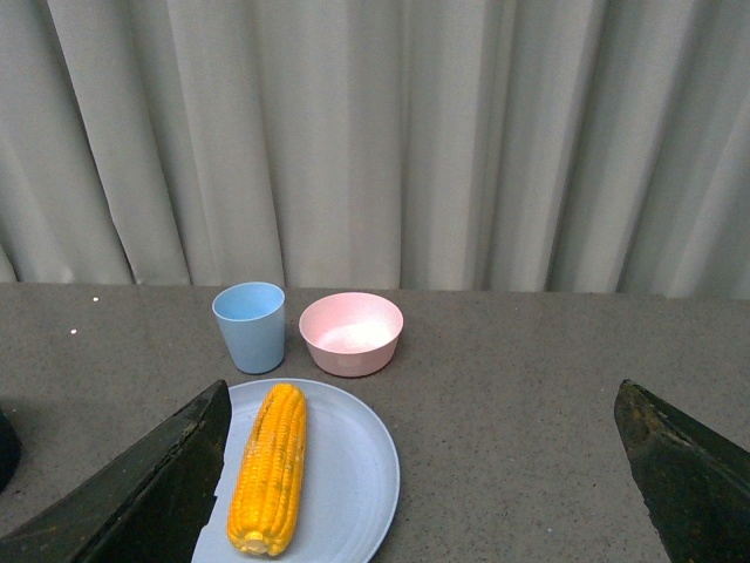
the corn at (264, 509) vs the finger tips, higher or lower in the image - Lower
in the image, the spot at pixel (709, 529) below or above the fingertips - Below
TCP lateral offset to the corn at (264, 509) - Left 3.4 inches
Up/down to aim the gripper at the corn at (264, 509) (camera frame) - Down
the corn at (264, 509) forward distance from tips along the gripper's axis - 5.0 inches
